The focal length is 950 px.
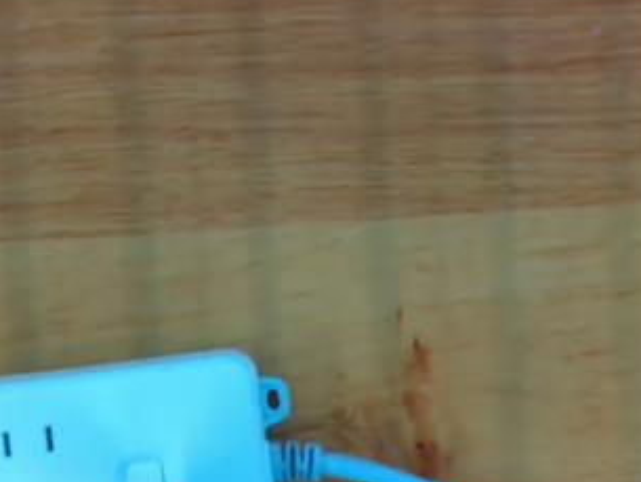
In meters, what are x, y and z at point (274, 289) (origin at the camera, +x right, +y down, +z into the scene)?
(-0.015, 0.016, 0.314)

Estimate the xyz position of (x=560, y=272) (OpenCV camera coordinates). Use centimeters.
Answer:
(7.9, 1.1, 31.9)

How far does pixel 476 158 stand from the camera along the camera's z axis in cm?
31.8

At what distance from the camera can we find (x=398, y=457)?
1.036 ft

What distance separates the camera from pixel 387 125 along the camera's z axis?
1.038ft

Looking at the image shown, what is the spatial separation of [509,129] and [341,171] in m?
0.057

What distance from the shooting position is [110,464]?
28.3cm

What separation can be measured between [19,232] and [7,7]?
7.4cm

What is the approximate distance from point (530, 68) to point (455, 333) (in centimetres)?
9.1

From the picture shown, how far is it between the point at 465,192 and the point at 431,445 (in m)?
0.084

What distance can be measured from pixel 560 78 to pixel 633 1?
0.035m

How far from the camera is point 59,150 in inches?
12.21

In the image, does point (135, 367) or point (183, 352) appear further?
point (183, 352)

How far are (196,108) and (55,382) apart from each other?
0.326 feet

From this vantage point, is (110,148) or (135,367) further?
(110,148)

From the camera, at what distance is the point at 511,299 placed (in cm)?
31.8

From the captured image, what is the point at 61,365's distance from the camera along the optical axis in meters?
0.309

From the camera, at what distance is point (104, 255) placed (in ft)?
1.019

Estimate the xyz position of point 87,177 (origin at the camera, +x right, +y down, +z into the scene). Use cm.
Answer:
(-7.7, -2.1, 31.1)

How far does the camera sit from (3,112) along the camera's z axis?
1.014ft

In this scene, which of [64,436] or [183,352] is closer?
[64,436]
